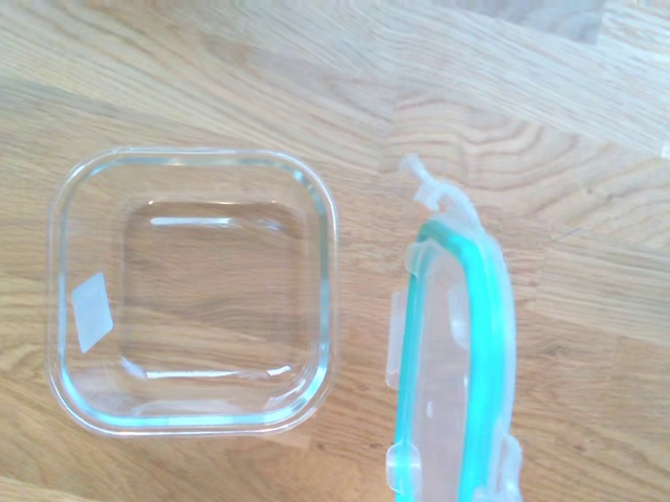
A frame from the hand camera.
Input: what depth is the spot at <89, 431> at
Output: About 32.8 cm from the camera.
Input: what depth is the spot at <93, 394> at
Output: About 32.7 cm from the camera.
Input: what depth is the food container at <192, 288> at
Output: About 33.5 cm from the camera.
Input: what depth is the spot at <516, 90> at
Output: About 34.9 cm from the camera.
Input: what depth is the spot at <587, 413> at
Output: About 34.1 cm from the camera.
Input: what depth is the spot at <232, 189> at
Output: About 33.8 cm from the camera.
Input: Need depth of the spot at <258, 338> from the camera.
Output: 33.5 cm or so.
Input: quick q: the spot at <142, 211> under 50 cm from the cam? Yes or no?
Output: yes
